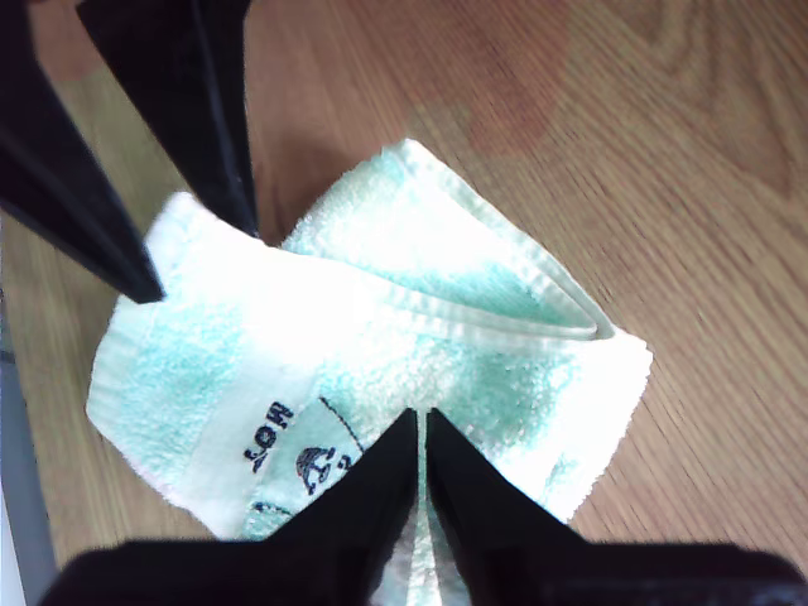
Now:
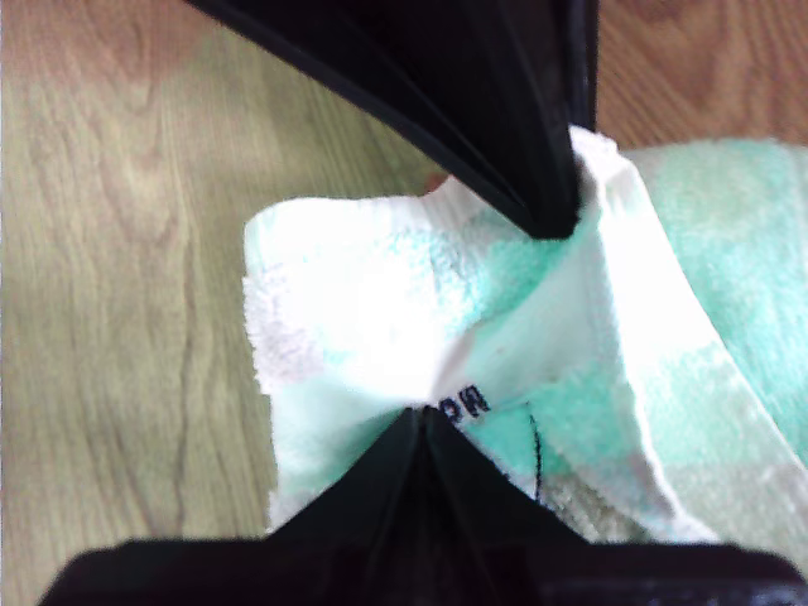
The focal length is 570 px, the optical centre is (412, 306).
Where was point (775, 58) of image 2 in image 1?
out of view
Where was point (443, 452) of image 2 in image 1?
on the gripper
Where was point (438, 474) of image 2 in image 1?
on the gripper
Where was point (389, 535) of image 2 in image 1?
on the gripper
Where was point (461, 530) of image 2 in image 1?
on the gripper
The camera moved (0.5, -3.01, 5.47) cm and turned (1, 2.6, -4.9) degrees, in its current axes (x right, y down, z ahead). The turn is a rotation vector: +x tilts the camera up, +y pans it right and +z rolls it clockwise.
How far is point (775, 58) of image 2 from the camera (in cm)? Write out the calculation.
Same point in image 1: out of view, so can't triangulate
Depth by eye ≈ 16.4 cm
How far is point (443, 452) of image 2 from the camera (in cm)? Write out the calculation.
Same point in image 1: it moves with the camera, so can't triangulate
Depth by eye ≈ 10.5 cm
